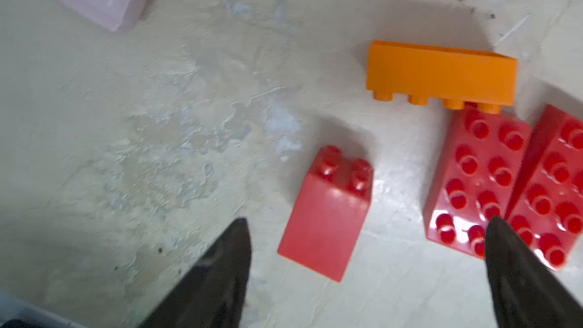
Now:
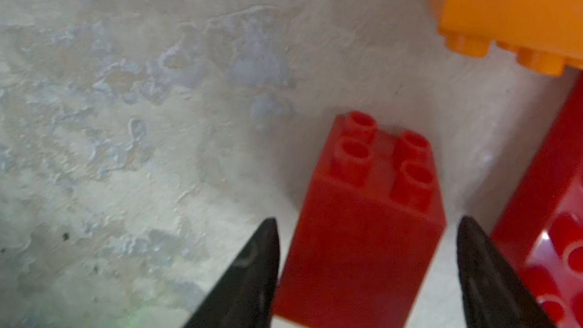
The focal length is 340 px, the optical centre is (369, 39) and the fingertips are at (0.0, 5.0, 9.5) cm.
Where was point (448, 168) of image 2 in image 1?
[393, 167]
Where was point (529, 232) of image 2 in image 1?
[436, 194]
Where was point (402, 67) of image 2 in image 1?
[360, 111]
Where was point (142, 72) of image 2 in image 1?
[211, 134]
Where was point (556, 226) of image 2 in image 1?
[446, 186]
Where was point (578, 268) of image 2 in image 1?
[457, 206]
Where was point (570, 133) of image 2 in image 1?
[450, 136]
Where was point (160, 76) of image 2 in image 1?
[222, 134]
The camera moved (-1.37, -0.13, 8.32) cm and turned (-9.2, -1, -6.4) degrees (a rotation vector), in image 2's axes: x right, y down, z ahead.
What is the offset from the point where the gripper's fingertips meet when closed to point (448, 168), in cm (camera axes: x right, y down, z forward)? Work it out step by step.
In image 1: (393, 167)
Lens distortion: small
With the camera's turn undone = (393, 167) rotated by (9.2, 1, 6.4) degrees = (387, 110)
Disparity in x = 387 − 448 = -61 px
Pixels from centre = 387 − 369 = 18 px
Depth = (focal length × move right − pixels from centre × move ahead) / disparity = (340 × (-1.37) − 18 × 8.32) / (-61) = (-465.8 − 149.76) / (-61) = -615.56 / (-61) = 10.1 cm
Right of the camera ≈ 2.4 cm
Down from the camera ≈ 3.6 cm
Offset = (right, down, depth) − fingertips = (2.4, 3.6, 10.1) − (0.0, 5.0, 9.5) = (2.4, -1.4, 0.6) cm
Between the fingers? maybe
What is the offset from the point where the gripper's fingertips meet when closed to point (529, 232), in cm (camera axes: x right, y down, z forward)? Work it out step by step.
In image 1: (436, 194)
Lens distortion: small
With the camera's turn undone = (436, 194) rotated by (9.2, 1, 6.4) degrees = (424, 139)
Disparity in x = 424 − 529 = -105 px
Pixels from centre = 424 − 369 = 55 px
Depth = (focal length × move right − pixels from centre × move ahead) / disparity = (340 × (-1.37) − 55 × 8.32) / (-105) = (-465.8 − 457.6) / (-105) = -923.4 / (-105) = 8.8 cm
Right of the camera ≈ 4.2 cm
Down from the camera ≈ 4.7 cm
Offset = (right, down, depth) − fingertips = (4.2, 4.7, 8.8) − (0.0, 5.0, 9.5) = (4.2, -0.3, -0.7) cm
Between the fingers? maybe
